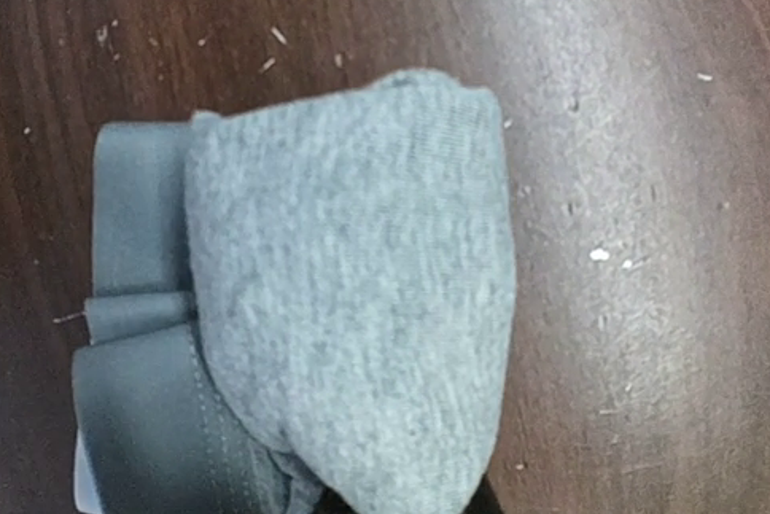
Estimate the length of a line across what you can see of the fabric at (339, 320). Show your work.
Physical size ≈ 4.5 cm
Endpoints: (201, 333), (513, 306)
Apparent size = √((513 − 201)² + (333 − 306)²) = 313 px
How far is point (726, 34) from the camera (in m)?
0.115
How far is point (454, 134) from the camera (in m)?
0.072
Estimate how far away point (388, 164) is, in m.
0.068
